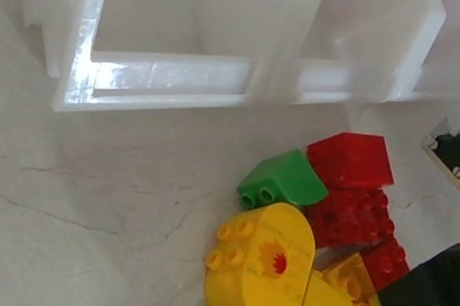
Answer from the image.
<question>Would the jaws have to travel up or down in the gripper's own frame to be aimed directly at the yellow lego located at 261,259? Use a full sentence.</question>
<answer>For pointing at the yellow lego located at 261,259, the required vertical shift in the tool frame is down.</answer>
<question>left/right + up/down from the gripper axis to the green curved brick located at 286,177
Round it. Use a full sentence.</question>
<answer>The in-plane displacement from the gripper axis to the green curved brick located at 286,177 amounts to 2in right and 4in down.</answer>
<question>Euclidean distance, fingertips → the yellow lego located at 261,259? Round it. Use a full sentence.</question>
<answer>The gap from the gripper tips to the yellow lego located at 261,259 is around 7in.</answer>
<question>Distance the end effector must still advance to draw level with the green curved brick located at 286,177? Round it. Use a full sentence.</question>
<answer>Moving straight along its axis, the tool tip reaches the level of the green curved brick located at 286,177 after 7in.</answer>
